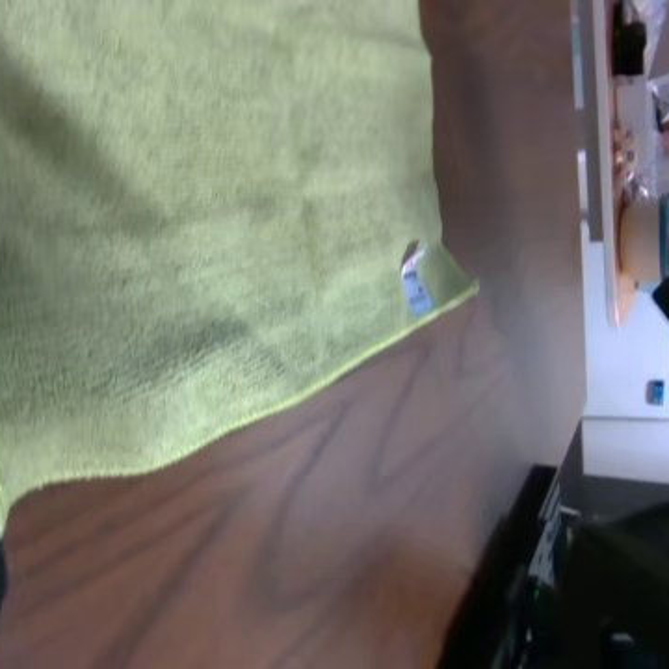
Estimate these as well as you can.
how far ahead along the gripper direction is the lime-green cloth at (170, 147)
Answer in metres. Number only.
0.109

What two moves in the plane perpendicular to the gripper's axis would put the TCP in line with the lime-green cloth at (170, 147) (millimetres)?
left: 30, then up: 44

